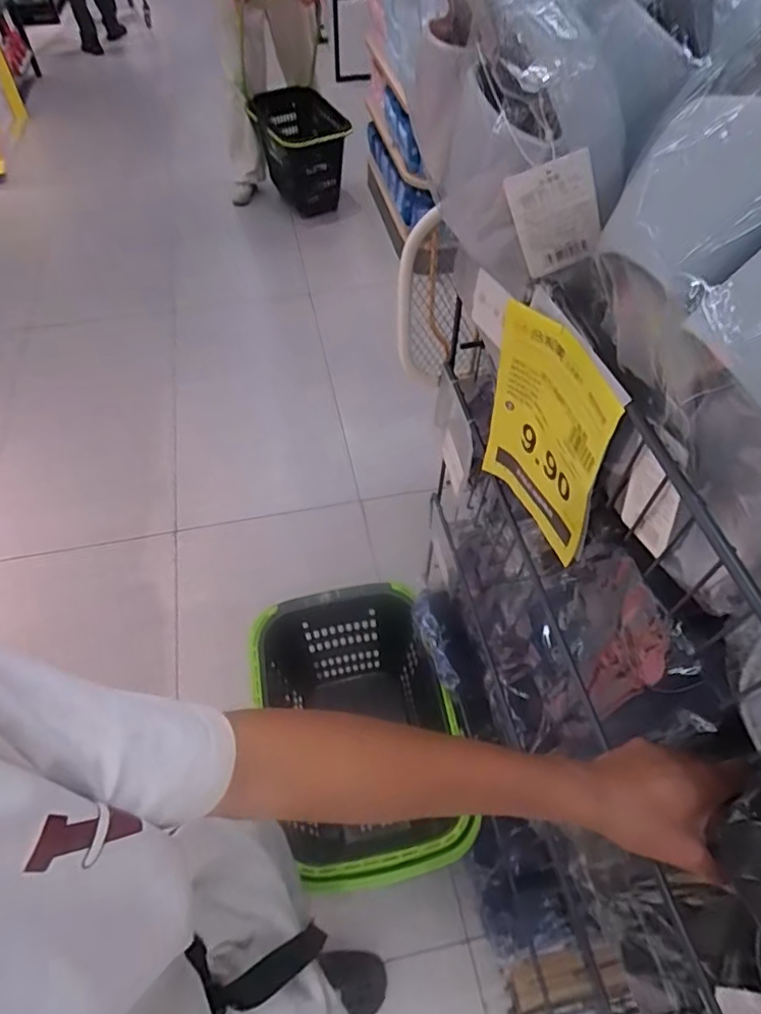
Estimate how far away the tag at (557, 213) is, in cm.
36.9
